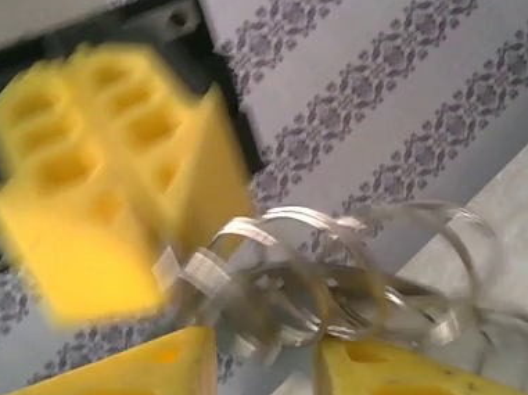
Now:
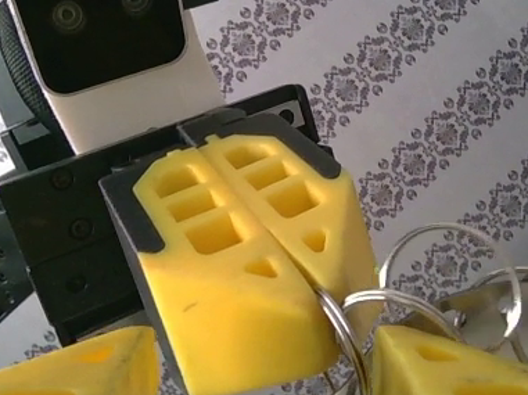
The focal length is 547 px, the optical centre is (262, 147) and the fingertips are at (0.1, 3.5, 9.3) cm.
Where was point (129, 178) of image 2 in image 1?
out of view
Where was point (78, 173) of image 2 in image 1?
out of view
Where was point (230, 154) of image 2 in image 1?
[98, 68]
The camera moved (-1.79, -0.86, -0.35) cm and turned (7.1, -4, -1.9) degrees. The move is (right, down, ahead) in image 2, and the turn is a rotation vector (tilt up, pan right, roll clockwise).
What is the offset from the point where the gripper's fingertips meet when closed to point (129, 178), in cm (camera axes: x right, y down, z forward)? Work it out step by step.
Match in image 1: out of view, so can't triangulate
Depth by eye ~ 13.7 cm
Right of the camera = (x - centre x) * depth / focal length = (129 - 262) * 13.7 / 547 = -3.3 cm
Down from the camera = (y - centre y) * depth / focal length = (178 - 147) * 13.7 / 547 = 0.8 cm
From the fingertips = (right, down, depth) - fingertips = (-3.3, 0.8, 13.7) - (0.1, 3.5, 9.3) = (-3.4, -2.7, 4.4) cm
If I closed now, would that point be between the fingertips? no
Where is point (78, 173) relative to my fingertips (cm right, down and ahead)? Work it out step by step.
Match in image 1: out of view, so can't triangulate
Depth by eye ~ 15.3 cm
Right of the camera = (x - centre x) * depth / focal length = (78 - 262) * 15.3 / 547 = -5.1 cm
Down from the camera = (y - centre y) * depth / focal length = (173 - 147) * 15.3 / 547 = 0.7 cm
From the fingertips = (right, down, depth) - fingertips = (-5.1, 0.7, 15.3) - (0.1, 3.5, 9.3) = (-5.2, -2.8, 6.0) cm
If I closed now, would that point be between the fingertips? no
